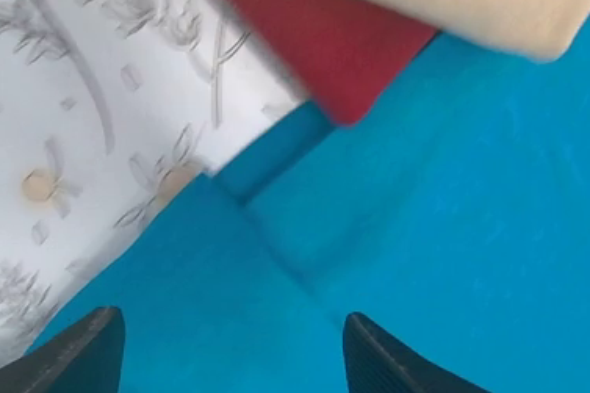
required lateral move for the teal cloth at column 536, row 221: right
